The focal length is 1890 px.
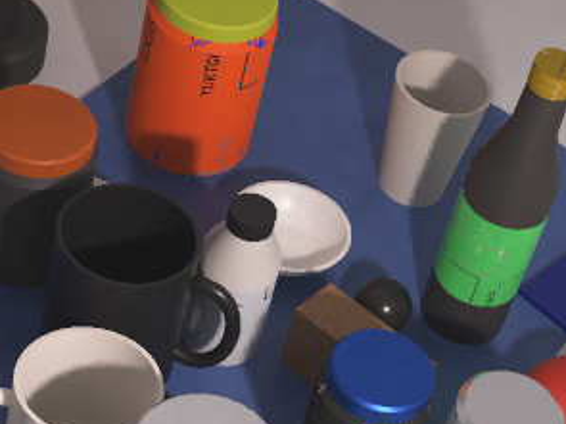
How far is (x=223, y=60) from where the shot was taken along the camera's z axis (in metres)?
1.274

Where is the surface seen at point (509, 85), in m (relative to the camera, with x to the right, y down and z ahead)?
(0.181, -0.102, 1.506)

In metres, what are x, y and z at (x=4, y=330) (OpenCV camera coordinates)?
(-0.176, 0.076, 1.223)

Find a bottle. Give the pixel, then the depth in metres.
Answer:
(240,271), 1.177 metres

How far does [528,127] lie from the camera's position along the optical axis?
1172mm

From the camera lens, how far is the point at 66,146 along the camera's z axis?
3.884 ft

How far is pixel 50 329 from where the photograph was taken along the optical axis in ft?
3.848

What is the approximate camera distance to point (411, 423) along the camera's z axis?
1.097 m

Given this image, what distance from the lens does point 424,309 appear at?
1.298 m

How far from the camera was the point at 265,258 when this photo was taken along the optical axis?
1180 millimetres

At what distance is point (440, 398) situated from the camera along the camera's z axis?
1.252 m
